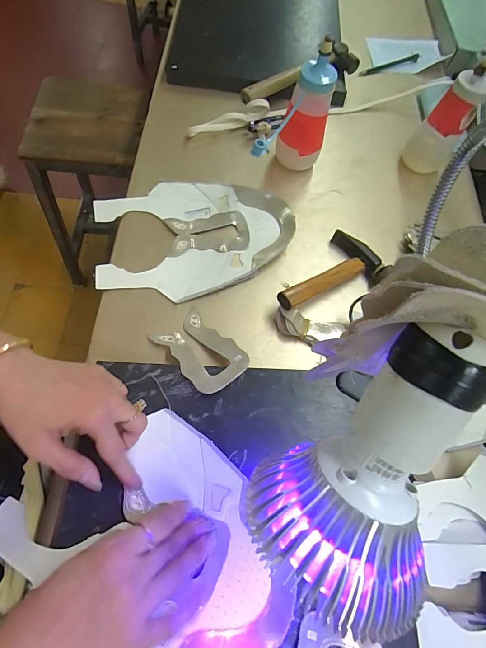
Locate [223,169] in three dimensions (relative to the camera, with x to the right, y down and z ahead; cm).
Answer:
(-2.9, -23.1, 49.8)

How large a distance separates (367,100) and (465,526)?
0.637m

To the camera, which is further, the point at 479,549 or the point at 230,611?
the point at 479,549

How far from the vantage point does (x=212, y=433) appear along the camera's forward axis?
1.066 feet

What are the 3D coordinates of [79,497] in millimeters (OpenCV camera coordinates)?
(-144, 154, 294)

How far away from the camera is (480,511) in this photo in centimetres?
32.1

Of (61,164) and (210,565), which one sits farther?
(61,164)

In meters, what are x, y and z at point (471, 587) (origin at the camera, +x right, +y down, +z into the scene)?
(0.217, 0.250, 0.317)

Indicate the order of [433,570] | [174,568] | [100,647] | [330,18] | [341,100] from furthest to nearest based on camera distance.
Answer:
[330,18]
[341,100]
[433,570]
[174,568]
[100,647]

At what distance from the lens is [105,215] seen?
437 mm

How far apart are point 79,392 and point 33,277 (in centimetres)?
117.3

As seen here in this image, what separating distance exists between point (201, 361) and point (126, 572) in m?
0.187

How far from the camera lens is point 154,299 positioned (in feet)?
1.322

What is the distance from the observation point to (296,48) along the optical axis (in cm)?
59.9

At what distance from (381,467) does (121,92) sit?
1015mm

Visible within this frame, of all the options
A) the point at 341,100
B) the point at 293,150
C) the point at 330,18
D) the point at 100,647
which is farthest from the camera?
the point at 330,18

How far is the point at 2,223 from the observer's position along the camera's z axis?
1.224 metres

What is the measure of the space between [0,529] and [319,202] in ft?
1.688

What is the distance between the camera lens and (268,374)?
35.4 cm

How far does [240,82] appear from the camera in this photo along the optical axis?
1.871ft

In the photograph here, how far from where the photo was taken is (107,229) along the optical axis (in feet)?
3.670

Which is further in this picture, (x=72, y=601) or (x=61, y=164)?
(x=61, y=164)

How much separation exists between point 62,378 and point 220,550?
0.195m
